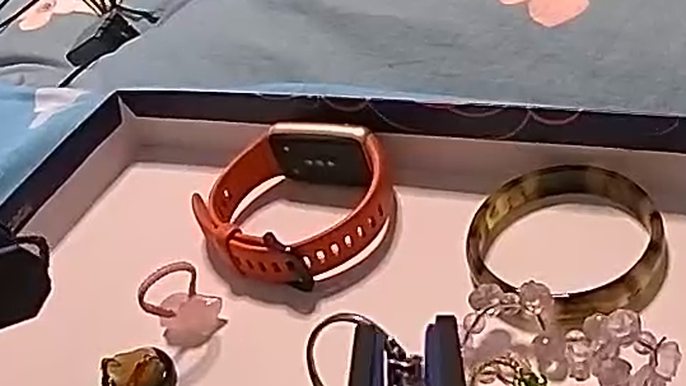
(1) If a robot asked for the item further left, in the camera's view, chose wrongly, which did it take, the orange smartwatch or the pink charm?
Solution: The orange smartwatch.
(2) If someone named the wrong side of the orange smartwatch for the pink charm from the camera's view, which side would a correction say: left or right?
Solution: Left.
